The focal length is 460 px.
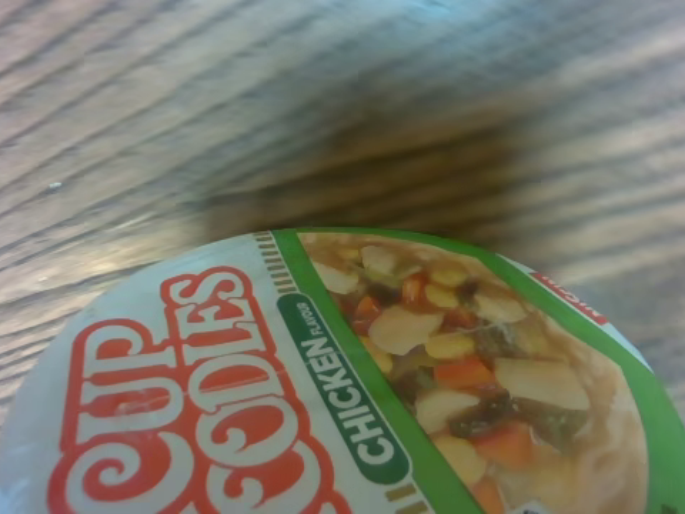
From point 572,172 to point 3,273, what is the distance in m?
0.159

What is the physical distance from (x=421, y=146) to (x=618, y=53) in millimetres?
46

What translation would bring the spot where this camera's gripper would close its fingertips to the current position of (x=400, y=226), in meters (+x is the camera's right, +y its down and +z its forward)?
(0.013, -0.042, 0.022)

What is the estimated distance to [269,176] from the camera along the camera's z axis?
0.118 m

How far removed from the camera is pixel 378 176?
11.4 centimetres

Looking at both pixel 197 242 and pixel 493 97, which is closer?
pixel 493 97

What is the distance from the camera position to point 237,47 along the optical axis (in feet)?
0.356

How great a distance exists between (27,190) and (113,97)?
0.038 meters

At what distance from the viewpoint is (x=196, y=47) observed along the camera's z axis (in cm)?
11.0

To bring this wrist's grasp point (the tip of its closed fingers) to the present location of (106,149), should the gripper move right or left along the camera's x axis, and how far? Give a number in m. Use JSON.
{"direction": "left", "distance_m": 0.063}

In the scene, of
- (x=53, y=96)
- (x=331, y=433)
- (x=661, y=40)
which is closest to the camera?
(x=331, y=433)

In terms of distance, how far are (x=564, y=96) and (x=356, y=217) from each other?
56 mm

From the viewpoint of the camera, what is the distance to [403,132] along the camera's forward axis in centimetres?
11.0

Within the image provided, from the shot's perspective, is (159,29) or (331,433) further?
(159,29)

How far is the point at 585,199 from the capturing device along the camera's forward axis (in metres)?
0.109

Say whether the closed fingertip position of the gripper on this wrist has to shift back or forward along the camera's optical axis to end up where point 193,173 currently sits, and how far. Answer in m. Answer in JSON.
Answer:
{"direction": "forward", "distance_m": 0.025}

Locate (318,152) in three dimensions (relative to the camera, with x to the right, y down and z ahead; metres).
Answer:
(-0.006, -0.026, 0.114)

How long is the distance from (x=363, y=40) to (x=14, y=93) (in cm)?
9.0

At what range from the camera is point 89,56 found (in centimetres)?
11.4

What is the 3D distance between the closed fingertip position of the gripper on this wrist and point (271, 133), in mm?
70

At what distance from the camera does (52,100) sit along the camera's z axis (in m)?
0.119

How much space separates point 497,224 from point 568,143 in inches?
0.97

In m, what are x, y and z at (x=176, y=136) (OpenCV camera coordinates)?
(-0.042, -0.030, 0.117)

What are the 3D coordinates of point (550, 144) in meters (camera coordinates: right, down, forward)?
(0.049, -0.026, 0.106)

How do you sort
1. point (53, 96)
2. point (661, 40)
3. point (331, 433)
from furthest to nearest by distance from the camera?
1. point (53, 96)
2. point (661, 40)
3. point (331, 433)

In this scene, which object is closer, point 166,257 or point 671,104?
point 671,104

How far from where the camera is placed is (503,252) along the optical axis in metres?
0.116
